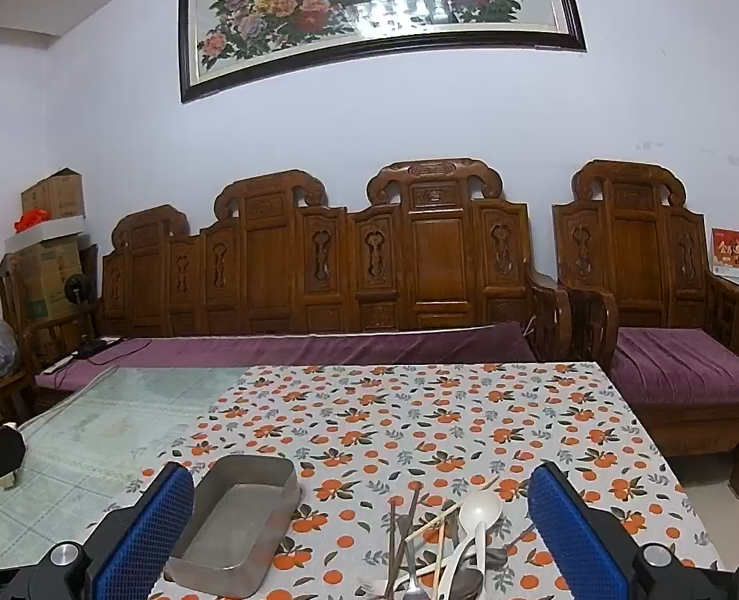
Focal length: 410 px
* **distance camera to the spot at pixel (84, 519):** 0.45 m
* **distance camera to the spot at pixel (468, 234):** 1.53 m
* **distance camera to the spot at pixel (311, 303):** 1.66 m
* **distance camera to the spot at pixel (169, 319):** 1.83 m
* **distance camera to the spot at pixel (124, 588):** 0.06 m
* **distance camera to the spot at pixel (705, 418):** 0.81 m
* **the spot at pixel (210, 274) depth value:** 1.78 m
* **distance from the spot at pixel (210, 274) to the spot at pixel (84, 519):** 1.43 m
